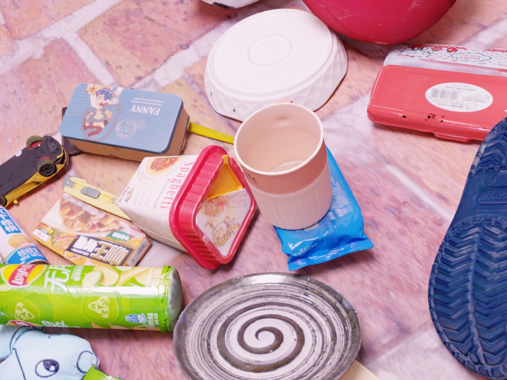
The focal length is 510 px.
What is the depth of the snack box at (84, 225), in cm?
65.2
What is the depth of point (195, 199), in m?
0.534
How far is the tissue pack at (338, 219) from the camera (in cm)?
57.0
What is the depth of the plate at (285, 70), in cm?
72.0
